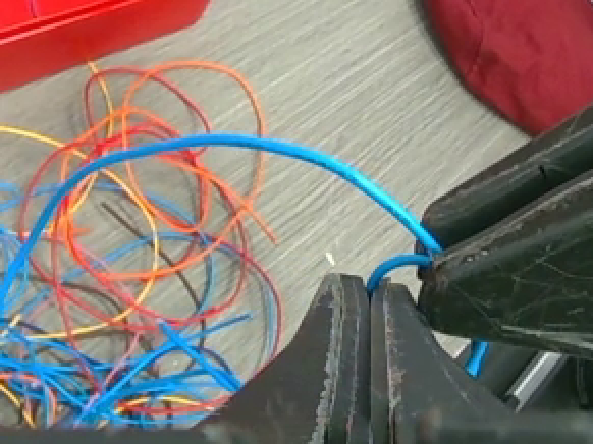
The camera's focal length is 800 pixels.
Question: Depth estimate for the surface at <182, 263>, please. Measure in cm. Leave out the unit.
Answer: 42.9

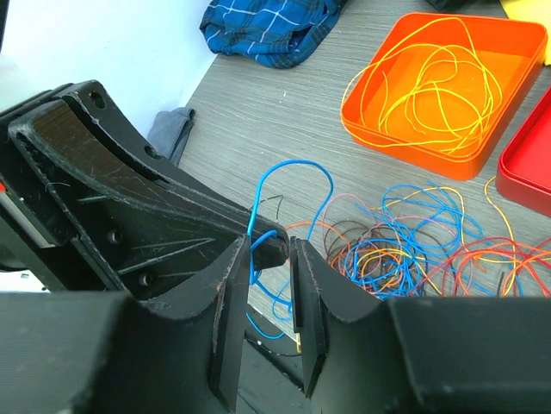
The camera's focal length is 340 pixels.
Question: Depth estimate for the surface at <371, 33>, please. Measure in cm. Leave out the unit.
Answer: 55.6

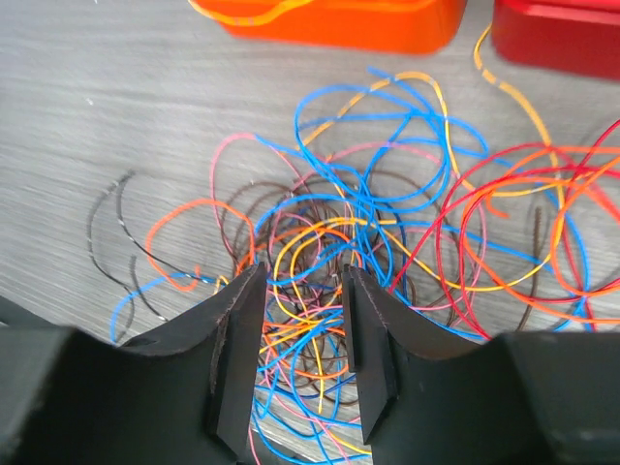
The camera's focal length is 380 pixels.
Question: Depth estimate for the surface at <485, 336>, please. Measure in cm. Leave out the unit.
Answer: 20.9

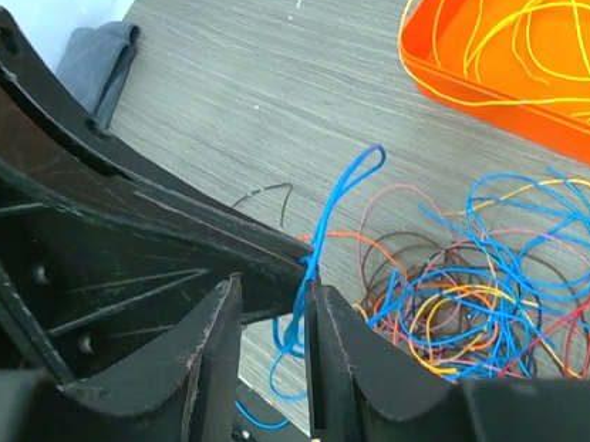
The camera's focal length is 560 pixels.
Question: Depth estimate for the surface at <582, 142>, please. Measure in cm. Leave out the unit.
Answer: 36.9

